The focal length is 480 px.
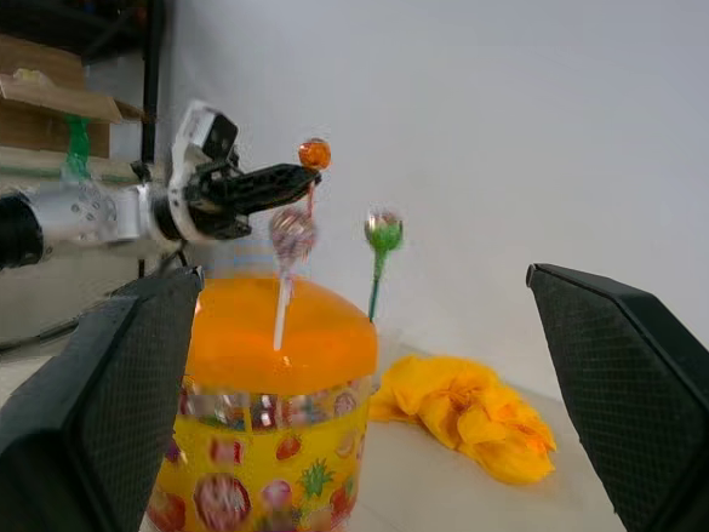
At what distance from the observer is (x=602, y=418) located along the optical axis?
77 millimetres

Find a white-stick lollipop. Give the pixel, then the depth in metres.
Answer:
(291, 234), 0.243 metres

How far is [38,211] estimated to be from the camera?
1.116 ft

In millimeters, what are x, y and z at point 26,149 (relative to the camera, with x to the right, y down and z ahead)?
(-662, -234, 933)

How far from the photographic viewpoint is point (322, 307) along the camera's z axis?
0.293 metres

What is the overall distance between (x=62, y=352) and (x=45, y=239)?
33.5 cm

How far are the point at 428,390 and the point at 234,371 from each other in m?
0.357

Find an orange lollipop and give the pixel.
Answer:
(313, 154)

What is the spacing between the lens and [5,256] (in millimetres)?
326

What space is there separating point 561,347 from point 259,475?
0.214 metres

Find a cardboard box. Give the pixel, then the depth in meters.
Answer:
(49, 93), 0.888 meters

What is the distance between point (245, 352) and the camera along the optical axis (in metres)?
0.253

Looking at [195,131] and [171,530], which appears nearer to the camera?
[171,530]

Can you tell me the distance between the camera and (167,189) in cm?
39.3

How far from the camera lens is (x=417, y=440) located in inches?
21.52

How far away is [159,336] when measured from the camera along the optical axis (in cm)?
7.7

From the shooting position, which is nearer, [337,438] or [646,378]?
[646,378]

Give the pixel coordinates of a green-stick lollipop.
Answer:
(384,229)

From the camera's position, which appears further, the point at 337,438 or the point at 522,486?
the point at 522,486

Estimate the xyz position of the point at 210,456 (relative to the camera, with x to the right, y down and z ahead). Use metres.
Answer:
(-0.077, 0.102, 0.254)

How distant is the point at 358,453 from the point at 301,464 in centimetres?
4.6
